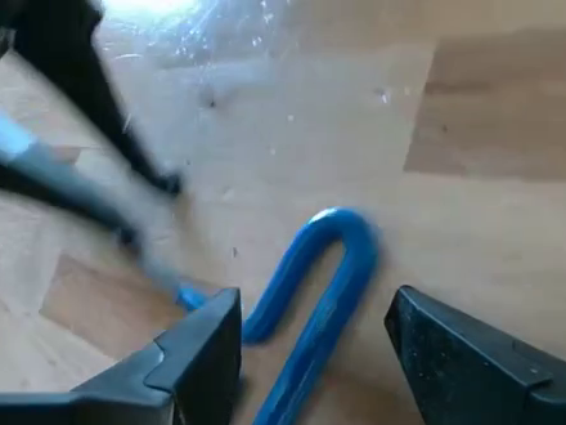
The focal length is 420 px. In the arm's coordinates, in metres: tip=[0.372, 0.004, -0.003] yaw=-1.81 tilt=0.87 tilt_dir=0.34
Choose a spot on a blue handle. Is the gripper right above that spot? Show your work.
Blue handle: at (336, 224)
Spot straight below the gripper: (352, 314)
Error right in the image ~ -0.003 m
Error up in the image ~ 0.029 m
Image right, in the arm's axes = (cos(yaw), sin(yaw)) = (cos(-1.81), sin(-1.81)) = (-0.237, -0.972)
Image up, in the arm's axes = (-sin(yaw), cos(yaw)) = (0.972, -0.237)
Move = error right * image right + error up * image up = -0.003 * (-0.237, -0.972) + 0.029 * (0.972, -0.237) = (0.029, -0.004) m
Goal = tip + move = (0.372, 0.004) + (0.029, -0.004) = (0.401, 0.000) m
Distance to move = sqrt(0.029**2 + (-0.004)**2) = 0.029 m
Lined up (within 0.02 m)? 0.029 >= 0.02, so no
